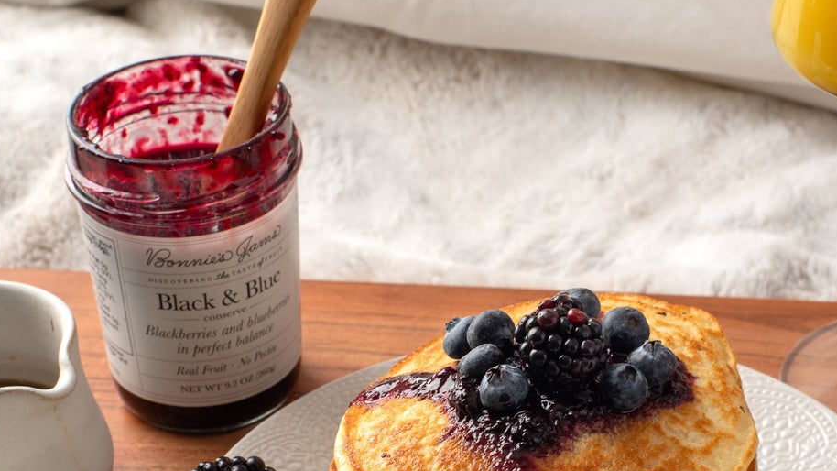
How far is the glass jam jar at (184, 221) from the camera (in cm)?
110.6
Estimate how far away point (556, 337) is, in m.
1.010
